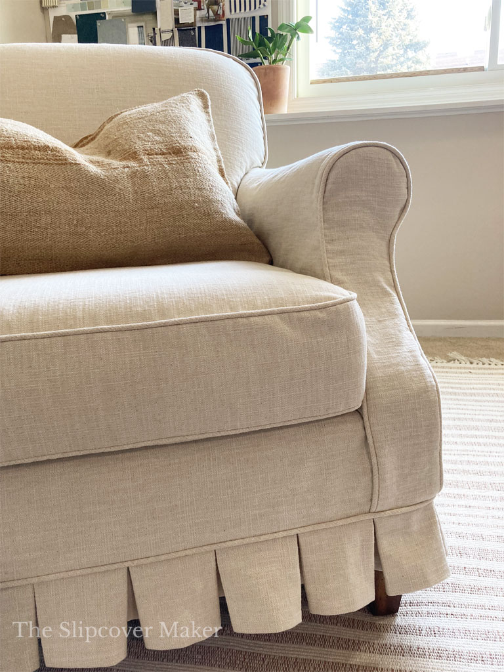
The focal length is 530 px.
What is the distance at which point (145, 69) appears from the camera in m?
1.15

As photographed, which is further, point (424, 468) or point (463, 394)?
point (463, 394)

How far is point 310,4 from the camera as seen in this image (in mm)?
2018

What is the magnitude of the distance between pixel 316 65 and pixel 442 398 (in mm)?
1416

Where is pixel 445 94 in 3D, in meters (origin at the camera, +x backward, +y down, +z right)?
(-1.94, -0.89, 0.71)

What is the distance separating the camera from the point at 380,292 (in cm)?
75

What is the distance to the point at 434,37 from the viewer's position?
1965 mm

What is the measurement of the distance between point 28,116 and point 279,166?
1176 mm

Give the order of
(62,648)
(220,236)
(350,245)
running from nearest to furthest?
(62,648), (350,245), (220,236)

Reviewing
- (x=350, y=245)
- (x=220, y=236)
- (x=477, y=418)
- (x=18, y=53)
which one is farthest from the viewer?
(x=477, y=418)

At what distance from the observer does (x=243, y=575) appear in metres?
0.65

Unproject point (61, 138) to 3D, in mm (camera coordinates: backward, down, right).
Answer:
(-1104, -414, -400)

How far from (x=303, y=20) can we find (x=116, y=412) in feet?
5.87

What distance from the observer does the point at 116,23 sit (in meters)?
2.04

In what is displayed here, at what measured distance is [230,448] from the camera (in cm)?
63

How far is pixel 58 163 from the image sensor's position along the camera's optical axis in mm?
817

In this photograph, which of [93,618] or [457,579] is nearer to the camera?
[93,618]

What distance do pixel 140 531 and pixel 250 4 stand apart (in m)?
2.00

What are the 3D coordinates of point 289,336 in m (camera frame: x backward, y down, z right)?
(-0.60, 0.00, 0.04)

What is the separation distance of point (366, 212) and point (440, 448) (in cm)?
34

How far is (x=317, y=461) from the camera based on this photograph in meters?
0.64

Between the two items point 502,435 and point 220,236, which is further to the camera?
point 502,435

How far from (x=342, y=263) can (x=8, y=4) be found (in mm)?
1900
